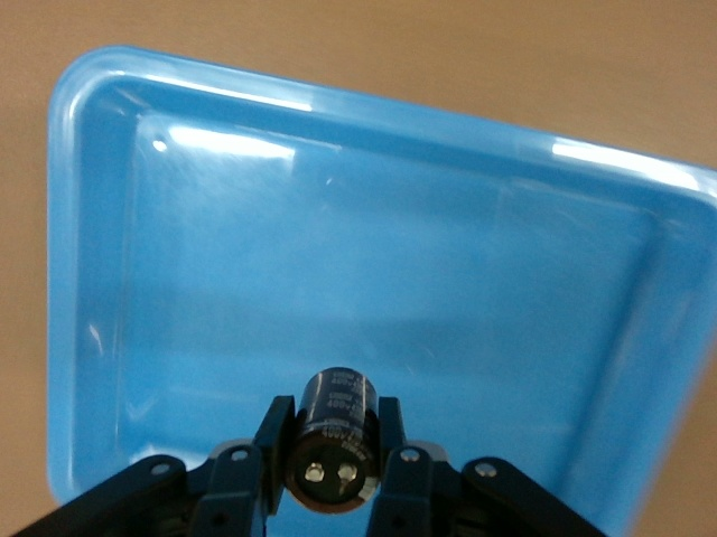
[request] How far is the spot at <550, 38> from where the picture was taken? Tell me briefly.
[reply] That's 20.9 cm.
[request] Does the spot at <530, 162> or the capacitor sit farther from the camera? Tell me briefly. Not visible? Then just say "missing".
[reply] My answer is the spot at <530, 162>.
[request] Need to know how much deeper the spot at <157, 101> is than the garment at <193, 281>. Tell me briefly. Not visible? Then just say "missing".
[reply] missing
